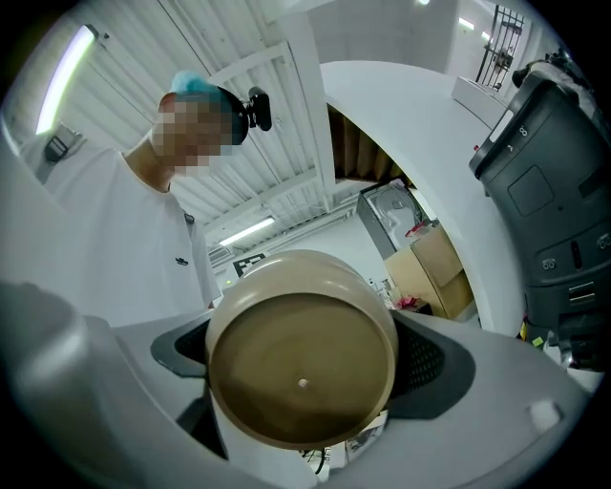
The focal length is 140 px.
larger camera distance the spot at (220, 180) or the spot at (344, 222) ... spot at (344, 222)
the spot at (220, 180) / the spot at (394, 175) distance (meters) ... 2.6
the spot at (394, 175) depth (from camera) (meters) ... 1.9
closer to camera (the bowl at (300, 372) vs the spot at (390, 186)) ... bowl at (300, 372)
